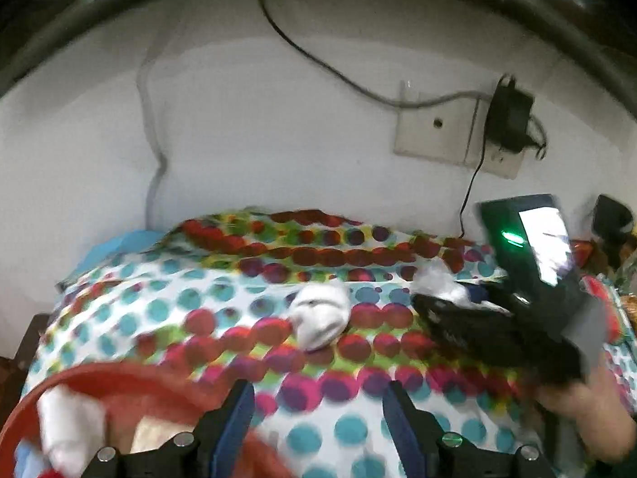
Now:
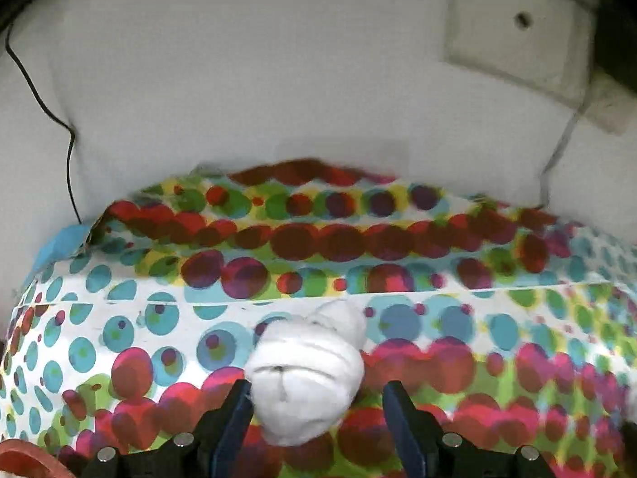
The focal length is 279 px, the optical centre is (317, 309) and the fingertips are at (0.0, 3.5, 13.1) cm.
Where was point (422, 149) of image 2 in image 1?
[380, 205]
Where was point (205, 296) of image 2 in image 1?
[252, 282]
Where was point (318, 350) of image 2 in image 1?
[333, 293]
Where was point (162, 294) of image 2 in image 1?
[224, 278]
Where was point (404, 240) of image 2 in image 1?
[368, 257]
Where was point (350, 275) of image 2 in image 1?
[338, 273]
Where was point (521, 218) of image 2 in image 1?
[446, 243]
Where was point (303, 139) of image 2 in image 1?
[312, 198]
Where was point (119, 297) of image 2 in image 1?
[191, 277]
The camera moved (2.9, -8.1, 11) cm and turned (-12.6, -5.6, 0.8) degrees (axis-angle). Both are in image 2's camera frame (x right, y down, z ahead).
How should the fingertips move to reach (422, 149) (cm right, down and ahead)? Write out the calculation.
Match in image 1: (380, 205)
Lens distortion: too large to triangulate
Depth ≈ 15.1 cm
Right of the camera ≈ 6.8 cm
Down from the camera ≈ -10.4 cm
Offset = (right, down, depth) - fingertips = (6.8, -10.4, 15.1) - (0.0, 3.5, 13.1) = (6.8, -13.9, 2.0) cm
Between the fingers? no
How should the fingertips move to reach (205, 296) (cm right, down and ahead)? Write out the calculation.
Match in image 1: (252, 282)
Lens distortion: small
Corrected for the turn = (252, 282) rotated by (12.6, 5.6, -0.8) degrees = (277, 219)
Parallax in y = 219 - 296 = -77 px
Pixels from centre = 219 - 309 = -90 px
Depth = (focal length · move down - pixels from centre · move ahead) / parallax = (279 · (-8.1) - (-90) · 11) / (-77) = (-2259.9 - (-990)) / (-77) = -1269.9 / (-77) = 16.5 cm
Right of the camera ≈ -7.1 cm
Down from the camera ≈ -0.8 cm
Offset = (right, down, depth) - fingertips = (-7.1, -0.8, 16.5) - (0.0, 3.5, 13.1) = (-7.1, -4.3, 3.4) cm
Between the fingers? no
